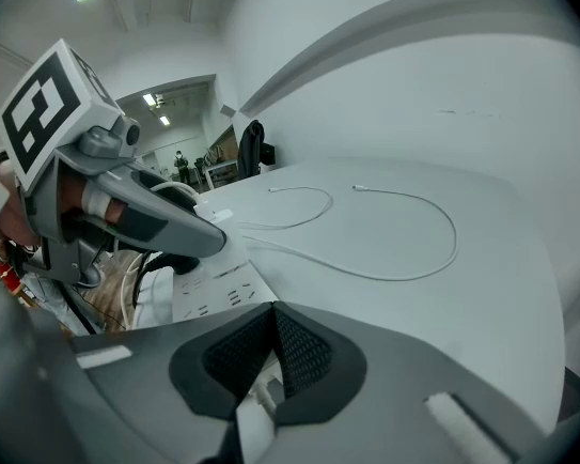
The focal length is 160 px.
Pixel <253, 107> lies at roughly 188.7 cm from the camera.
Pixel <383, 180> lies at roughly 42.7 cm from the camera.
Pixel <364, 245> lies at roughly 20.9 cm from the camera.
